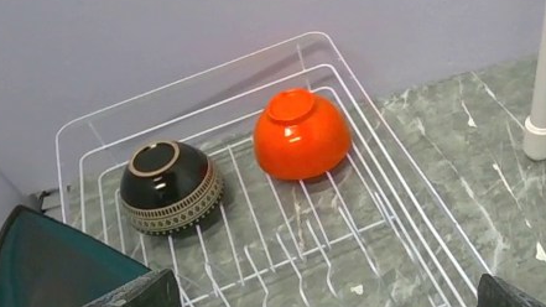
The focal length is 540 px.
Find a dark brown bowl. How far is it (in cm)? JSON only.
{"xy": [172, 185], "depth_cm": 54.0}
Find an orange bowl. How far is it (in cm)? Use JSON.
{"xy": [303, 139], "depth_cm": 55.7}
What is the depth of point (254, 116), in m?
0.657
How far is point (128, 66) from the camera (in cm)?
58.8
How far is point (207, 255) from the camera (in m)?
0.565
